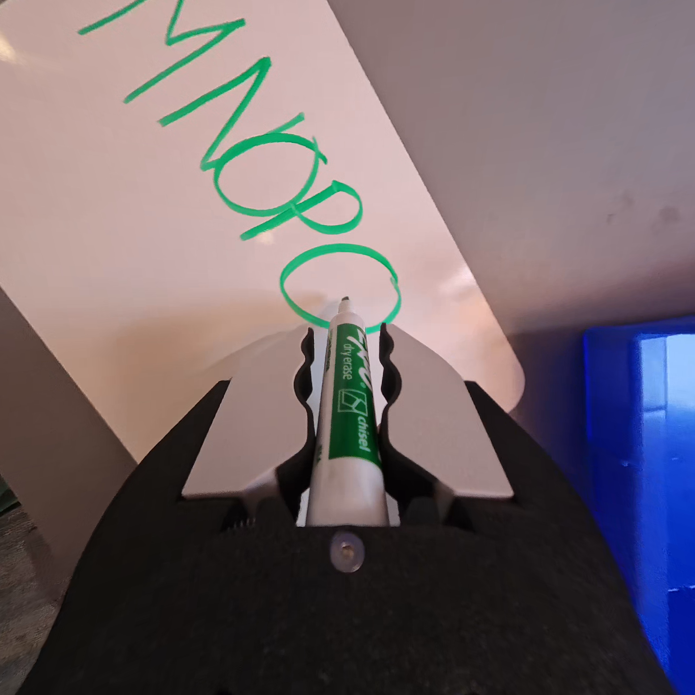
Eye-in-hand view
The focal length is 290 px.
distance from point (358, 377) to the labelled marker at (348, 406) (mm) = 14
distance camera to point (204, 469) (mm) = 67
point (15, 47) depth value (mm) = 148
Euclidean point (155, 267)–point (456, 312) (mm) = 174
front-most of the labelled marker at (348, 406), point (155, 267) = labelled marker at (348, 406)
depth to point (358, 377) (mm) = 93
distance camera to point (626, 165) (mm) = 165
